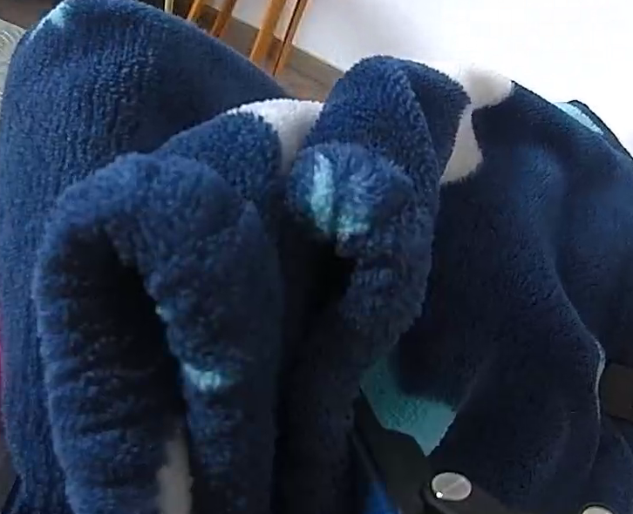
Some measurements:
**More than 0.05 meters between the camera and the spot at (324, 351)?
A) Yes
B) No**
A) Yes

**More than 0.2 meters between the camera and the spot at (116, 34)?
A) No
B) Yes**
A) No

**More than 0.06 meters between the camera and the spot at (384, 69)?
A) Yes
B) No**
A) Yes

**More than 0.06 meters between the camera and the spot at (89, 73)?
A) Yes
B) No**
A) Yes

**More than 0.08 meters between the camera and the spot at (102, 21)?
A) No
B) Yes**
B) Yes

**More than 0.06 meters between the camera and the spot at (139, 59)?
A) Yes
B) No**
A) Yes

